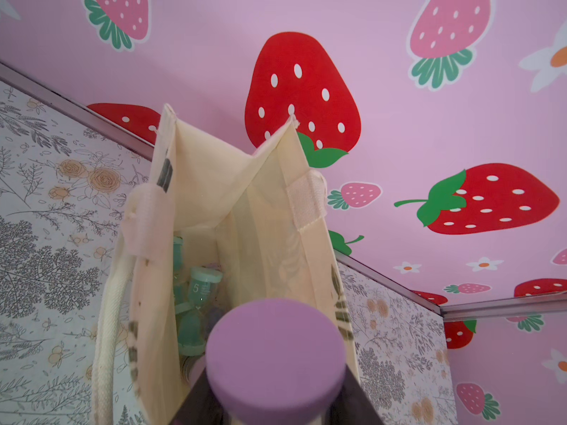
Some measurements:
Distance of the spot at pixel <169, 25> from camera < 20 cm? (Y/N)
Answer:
N
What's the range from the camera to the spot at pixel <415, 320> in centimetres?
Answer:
approximately 59.6 cm
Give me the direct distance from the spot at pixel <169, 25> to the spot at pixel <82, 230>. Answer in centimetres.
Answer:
approximately 26.8 cm
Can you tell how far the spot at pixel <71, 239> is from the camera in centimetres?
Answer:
approximately 30.6 cm
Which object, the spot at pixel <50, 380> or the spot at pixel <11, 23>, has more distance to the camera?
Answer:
the spot at pixel <11, 23>
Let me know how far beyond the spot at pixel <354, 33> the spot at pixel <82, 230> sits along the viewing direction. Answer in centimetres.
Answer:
approximately 6.2 cm
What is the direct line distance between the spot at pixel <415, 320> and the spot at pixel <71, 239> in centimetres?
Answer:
approximately 71.2 cm
